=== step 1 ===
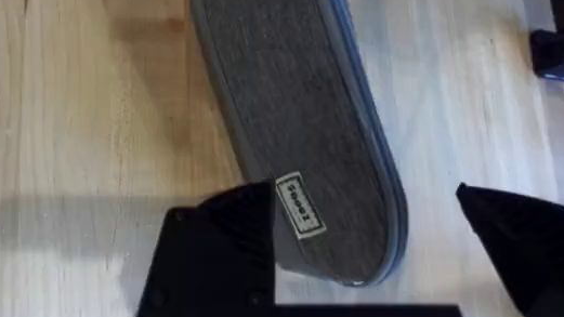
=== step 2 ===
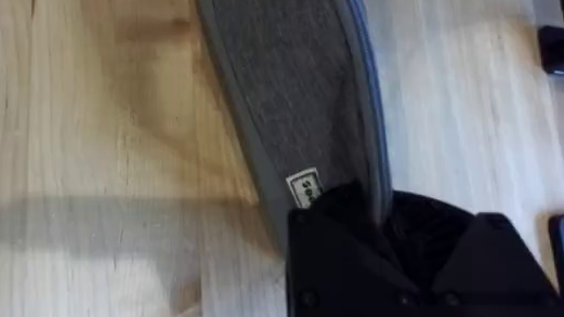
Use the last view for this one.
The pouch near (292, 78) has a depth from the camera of 21 centimetres.
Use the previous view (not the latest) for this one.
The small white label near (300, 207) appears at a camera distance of 22 centimetres.
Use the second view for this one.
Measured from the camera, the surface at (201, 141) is 25 centimetres away.
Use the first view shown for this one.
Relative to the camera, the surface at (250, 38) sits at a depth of 22 centimetres.
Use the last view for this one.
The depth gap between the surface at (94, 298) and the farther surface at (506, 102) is 13 centimetres.
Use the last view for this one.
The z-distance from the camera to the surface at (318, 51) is 20 centimetres.
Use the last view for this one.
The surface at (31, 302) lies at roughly 21 centimetres from the camera.
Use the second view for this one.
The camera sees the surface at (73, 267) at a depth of 22 centimetres.
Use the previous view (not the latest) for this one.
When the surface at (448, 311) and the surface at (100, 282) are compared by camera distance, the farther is the surface at (100, 282).
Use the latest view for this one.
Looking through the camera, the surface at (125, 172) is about 23 centimetres away.
